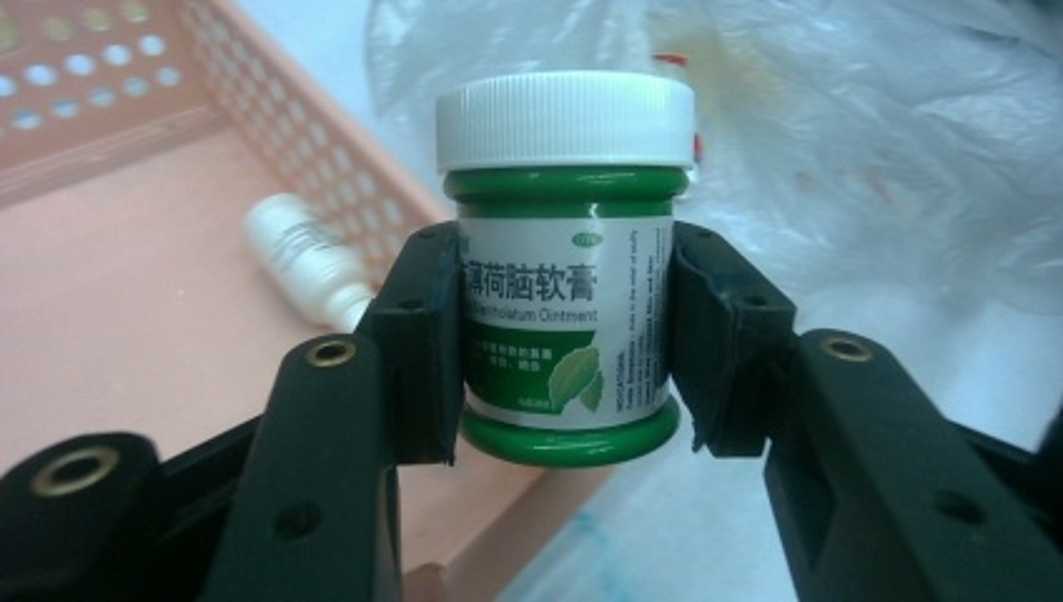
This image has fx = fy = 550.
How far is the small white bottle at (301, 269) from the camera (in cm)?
20.5
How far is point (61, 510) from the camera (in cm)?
5.2
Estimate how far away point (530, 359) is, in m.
0.085
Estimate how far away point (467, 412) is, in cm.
9.5
